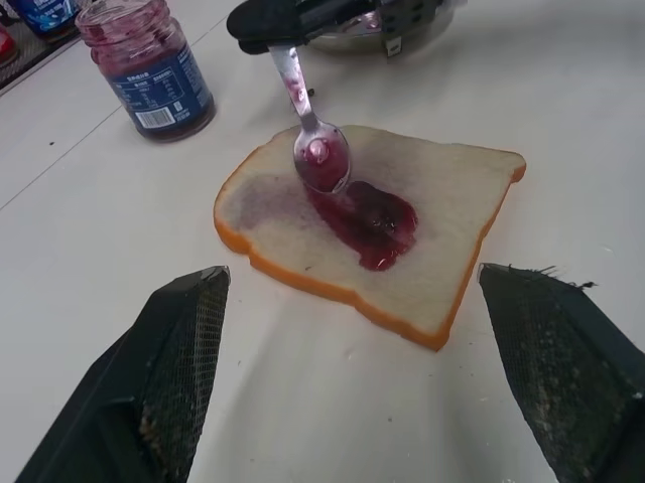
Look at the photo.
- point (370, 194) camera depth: 19 cm
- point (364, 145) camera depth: 21 cm
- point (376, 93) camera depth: 26 cm
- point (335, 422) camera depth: 14 cm
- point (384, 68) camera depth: 28 cm
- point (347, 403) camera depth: 14 cm
